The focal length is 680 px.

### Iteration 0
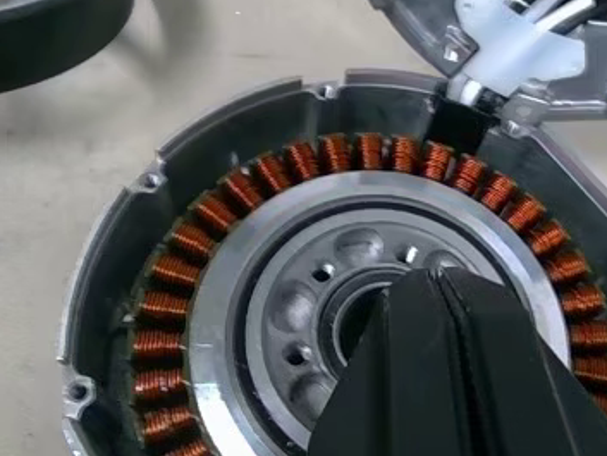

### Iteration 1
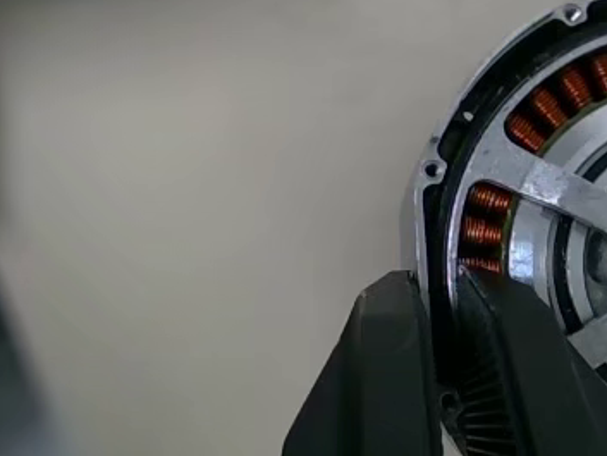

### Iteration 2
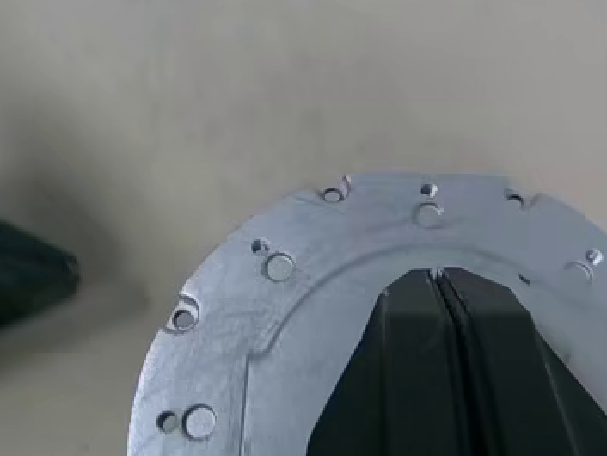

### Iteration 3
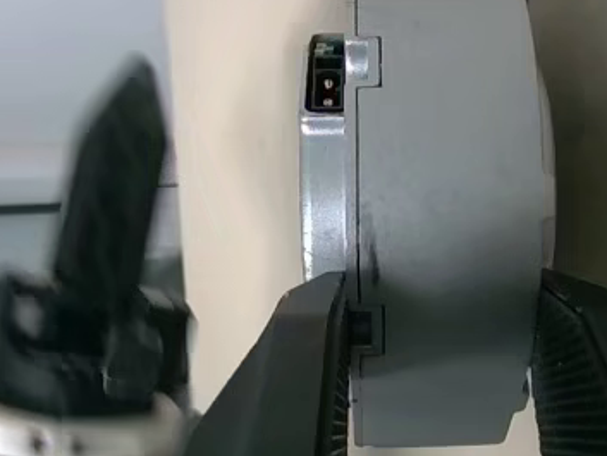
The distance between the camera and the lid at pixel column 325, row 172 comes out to 3.6 inches.
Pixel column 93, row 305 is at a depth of 8.7 inches.
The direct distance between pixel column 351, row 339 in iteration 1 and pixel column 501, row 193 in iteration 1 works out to 1.4 inches.
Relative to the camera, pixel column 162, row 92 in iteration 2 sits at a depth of 7.8 inches.
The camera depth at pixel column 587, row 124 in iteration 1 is 3.7 inches.
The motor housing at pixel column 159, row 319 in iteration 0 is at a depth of 4.3 inches.
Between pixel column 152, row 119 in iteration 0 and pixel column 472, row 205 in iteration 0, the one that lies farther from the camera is pixel column 152, row 119 in iteration 0.
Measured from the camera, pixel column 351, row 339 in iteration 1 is 3.0 inches away.
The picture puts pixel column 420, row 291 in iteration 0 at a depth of 3.3 inches.
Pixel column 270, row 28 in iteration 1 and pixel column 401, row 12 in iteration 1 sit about 1.1 inches from each other.
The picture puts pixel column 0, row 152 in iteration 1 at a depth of 5.9 inches.
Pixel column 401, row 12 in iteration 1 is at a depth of 5.7 inches.
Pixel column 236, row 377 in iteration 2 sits 4.0 inches from the camera.
